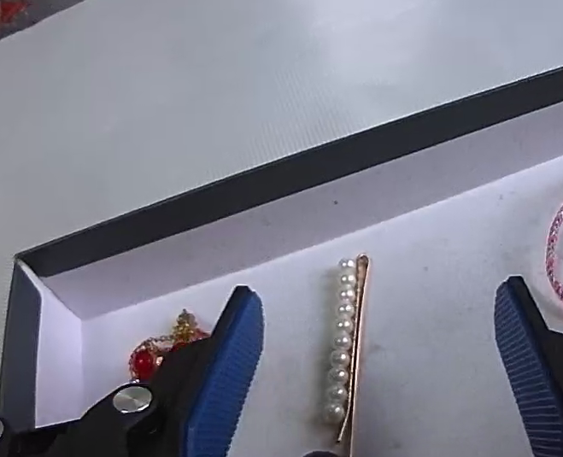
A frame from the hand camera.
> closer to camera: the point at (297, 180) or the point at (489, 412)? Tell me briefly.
I'd say the point at (489, 412).
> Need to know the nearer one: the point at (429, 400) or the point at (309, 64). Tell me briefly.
The point at (429, 400) is in front.
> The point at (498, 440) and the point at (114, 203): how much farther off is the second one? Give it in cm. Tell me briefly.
By about 10.6 centimeters.
